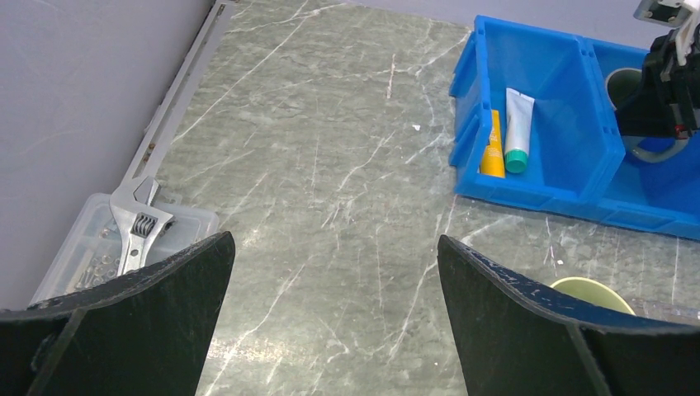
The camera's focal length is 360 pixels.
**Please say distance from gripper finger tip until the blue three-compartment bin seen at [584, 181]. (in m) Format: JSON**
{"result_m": 0.389}

